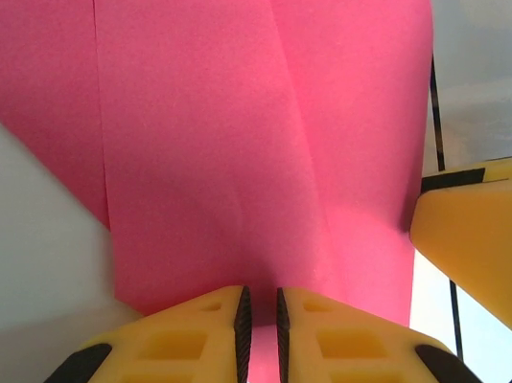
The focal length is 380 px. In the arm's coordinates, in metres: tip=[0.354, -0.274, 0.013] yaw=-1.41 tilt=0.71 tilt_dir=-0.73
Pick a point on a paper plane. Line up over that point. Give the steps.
Paper plane: pixel (241, 125)
Spot straight below the gripper: (261, 303)
Error right in the picture ≈ -0.007 m
Error up in the picture ≈ 0.044 m
Picture right, in the arm's axes = (cos(yaw), sin(yaw)) = (cos(-1.41), sin(-1.41)) = (0.160, -0.987)
Picture up, in the arm's axes = (-sin(yaw), cos(yaw)) = (0.987, 0.160)
Move = error right · picture right + error up · picture up = -0.007 · (0.160, -0.987) + 0.044 · (0.987, 0.160) = (0.042, 0.014) m
New position = tip + move = (0.354, -0.274) + (0.042, 0.014) = (0.396, -0.260) m
Distance to move = √(0.042² + 0.014²) = 0.044 m
Lined up before moving (within 0.02 m)? 0.044 ≥ 0.02, so no
